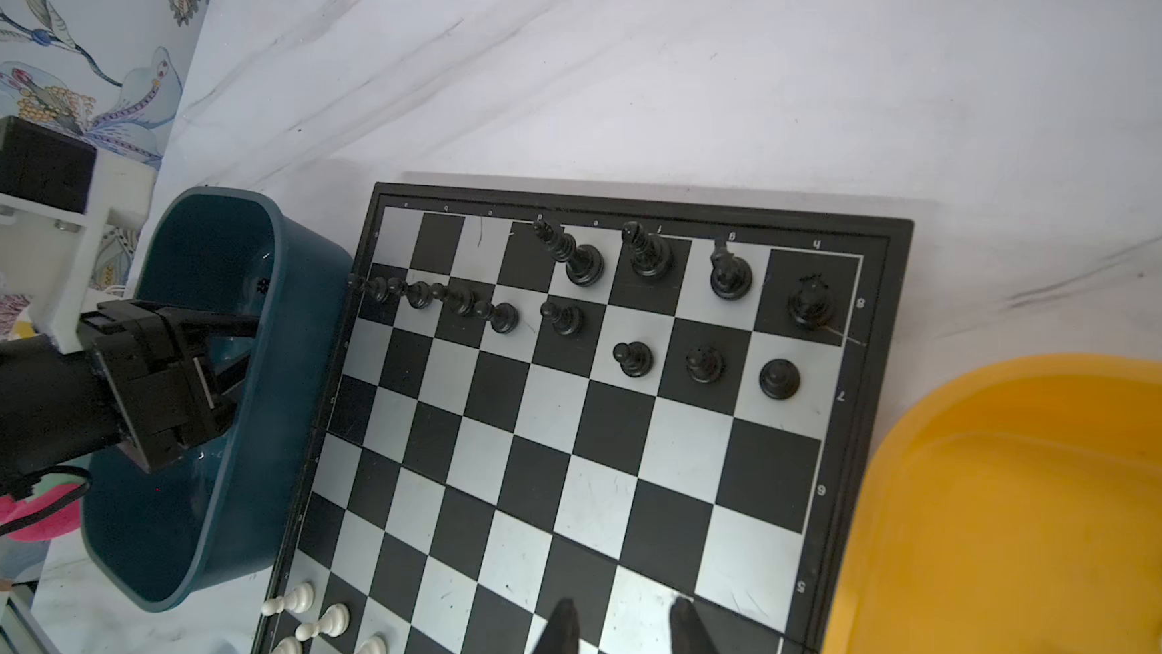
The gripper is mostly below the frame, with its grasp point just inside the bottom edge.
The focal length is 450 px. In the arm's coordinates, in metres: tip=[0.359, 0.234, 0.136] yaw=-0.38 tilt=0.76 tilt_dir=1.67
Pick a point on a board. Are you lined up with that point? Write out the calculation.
Board: pixel (513, 479)
Going straight down, the gripper lands at: (710, 541)
Offset right in the image ~ -0.100 m
Offset up in the image ~ 0.021 m
Image right, in the arm's axes = (cos(yaw), sin(yaw)) = (cos(-0.38), sin(-0.38)) = (0.929, -0.371)
Image up, in the arm's axes = (-sin(yaw), cos(yaw)) = (0.371, 0.929)
Move = offset right * image right + offset up * image up = -0.100 * (0.929, -0.371) + 0.021 * (0.371, 0.929) = (-0.085, 0.057) m
Target = tip + move = (0.359, 0.234) + (-0.085, 0.057) = (0.274, 0.291) m
Length of the move = sqrt((-0.085)**2 + 0.057**2) = 0.102 m
Lined up (within 0.02 m)? 0.102 >= 0.02, so no
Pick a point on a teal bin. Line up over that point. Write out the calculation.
Teal bin: pixel (180, 529)
Going straight down, the gripper lands at: (710, 541)
Offset right in the image ~ -0.404 m
Offset up in the image ~ -0.018 m (as if seen from straight overhead; perspective puts the point's pixel above the landing spot)
Image right, in the arm's axes = (cos(yaw), sin(yaw)) = (cos(-0.38), sin(-0.38)) = (0.929, -0.371)
Image up, in the arm's axes = (-sin(yaw), cos(yaw)) = (0.371, 0.929)
Move = offset right * image right + offset up * image up = -0.404 * (0.929, -0.371) + (-0.018) * (0.371, 0.929) = (-0.382, 0.133) m
Target = tip + move = (0.359, 0.234) + (-0.382, 0.133) = (-0.023, 0.367) m
Length of the move = sqrt((-0.382)**2 + 0.133**2) = 0.404 m
Lined up to begin with (within 0.02 m)? 0.404 >= 0.02, so no
